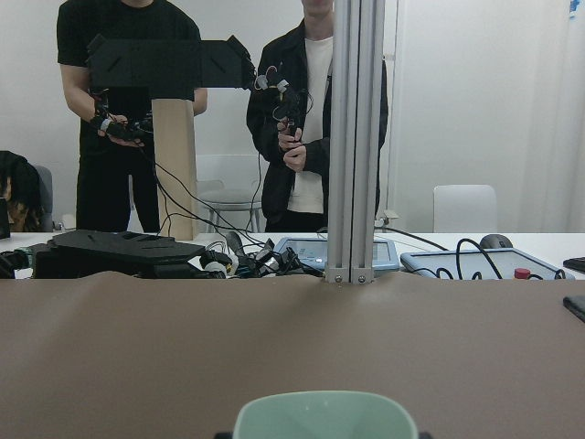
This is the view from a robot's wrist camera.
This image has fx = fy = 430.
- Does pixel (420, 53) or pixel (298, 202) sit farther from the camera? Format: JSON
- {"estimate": "pixel (420, 53)"}
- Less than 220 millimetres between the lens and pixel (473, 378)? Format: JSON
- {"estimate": false}
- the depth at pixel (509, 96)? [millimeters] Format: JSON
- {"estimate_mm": 2421}
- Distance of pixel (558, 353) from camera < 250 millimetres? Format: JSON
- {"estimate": false}
